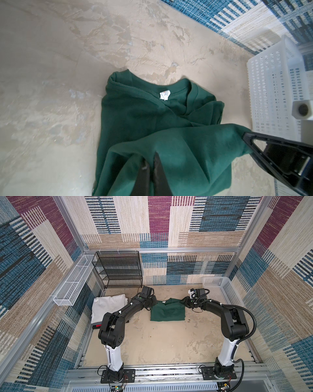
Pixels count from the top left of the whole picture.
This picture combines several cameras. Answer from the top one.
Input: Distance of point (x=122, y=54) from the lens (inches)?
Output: About 8.3 inches.
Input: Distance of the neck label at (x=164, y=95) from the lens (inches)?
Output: About 9.1 inches.
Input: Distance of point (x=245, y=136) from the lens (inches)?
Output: About 8.1 inches.
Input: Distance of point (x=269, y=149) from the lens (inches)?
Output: About 7.5 inches.
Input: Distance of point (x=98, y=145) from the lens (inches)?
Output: About 6.9 inches.
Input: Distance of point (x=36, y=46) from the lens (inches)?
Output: About 6.1 inches.
